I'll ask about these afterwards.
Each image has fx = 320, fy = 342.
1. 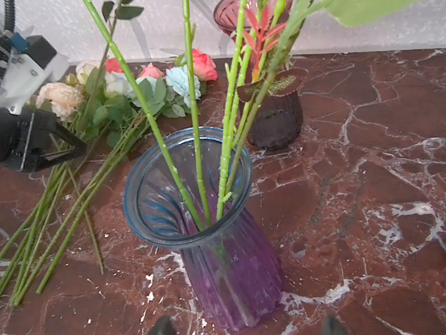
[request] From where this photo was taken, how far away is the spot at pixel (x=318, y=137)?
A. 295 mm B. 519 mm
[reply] B
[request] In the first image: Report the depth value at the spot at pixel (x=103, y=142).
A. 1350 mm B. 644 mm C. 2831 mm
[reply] B
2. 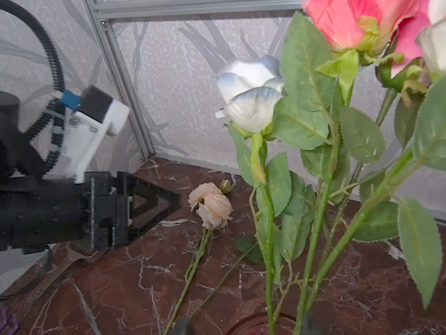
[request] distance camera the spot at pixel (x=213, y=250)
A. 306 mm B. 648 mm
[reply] B
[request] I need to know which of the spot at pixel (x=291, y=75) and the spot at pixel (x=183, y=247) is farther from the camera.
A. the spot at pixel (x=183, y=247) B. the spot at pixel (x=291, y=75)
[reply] A
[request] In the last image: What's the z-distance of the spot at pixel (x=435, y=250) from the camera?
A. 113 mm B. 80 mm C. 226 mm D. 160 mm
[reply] D
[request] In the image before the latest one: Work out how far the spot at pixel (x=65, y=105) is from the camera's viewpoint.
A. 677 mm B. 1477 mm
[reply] A
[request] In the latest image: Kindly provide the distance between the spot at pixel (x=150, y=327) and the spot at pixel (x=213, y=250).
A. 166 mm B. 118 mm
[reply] A
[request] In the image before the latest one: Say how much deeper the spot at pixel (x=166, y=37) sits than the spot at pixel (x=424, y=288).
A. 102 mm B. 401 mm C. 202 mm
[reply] B
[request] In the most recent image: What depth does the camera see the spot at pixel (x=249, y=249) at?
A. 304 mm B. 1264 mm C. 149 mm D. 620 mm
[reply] D
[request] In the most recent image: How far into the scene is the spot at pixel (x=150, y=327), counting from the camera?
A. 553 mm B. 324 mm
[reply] A
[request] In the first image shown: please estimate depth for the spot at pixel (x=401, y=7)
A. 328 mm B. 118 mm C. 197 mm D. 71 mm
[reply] B
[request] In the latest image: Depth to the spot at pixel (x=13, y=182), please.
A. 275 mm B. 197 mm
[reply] A
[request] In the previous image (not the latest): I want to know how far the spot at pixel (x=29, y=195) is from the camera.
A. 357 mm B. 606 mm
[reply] B
